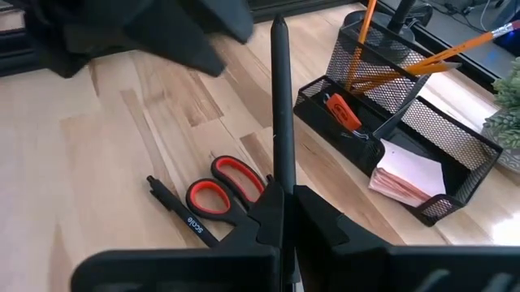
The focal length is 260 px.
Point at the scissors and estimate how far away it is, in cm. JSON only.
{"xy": [224, 186], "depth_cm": 26.5}
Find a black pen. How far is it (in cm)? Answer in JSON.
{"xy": [161, 193], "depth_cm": 25.5}
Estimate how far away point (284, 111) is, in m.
0.11
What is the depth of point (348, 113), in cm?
31.2
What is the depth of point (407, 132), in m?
0.34
